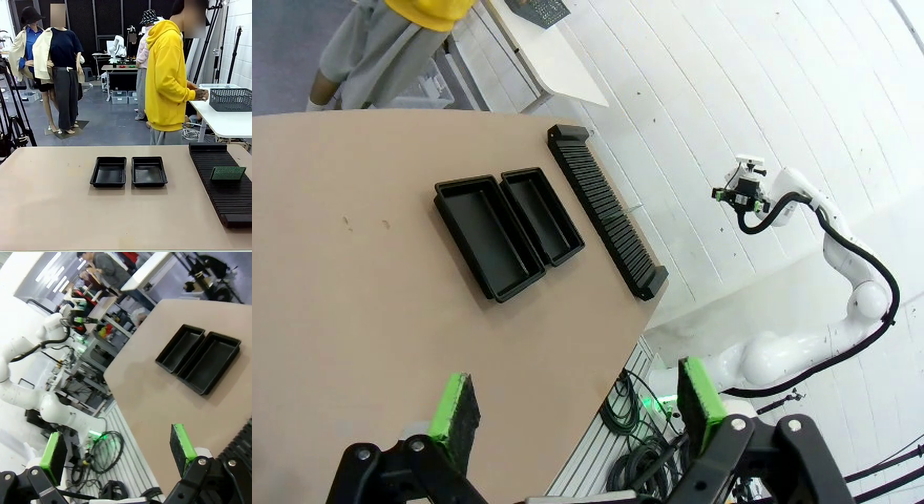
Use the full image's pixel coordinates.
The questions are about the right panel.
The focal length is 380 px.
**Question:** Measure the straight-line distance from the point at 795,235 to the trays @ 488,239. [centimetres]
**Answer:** 175

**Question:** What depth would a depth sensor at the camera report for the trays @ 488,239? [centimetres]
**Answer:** 58

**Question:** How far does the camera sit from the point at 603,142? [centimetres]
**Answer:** 212

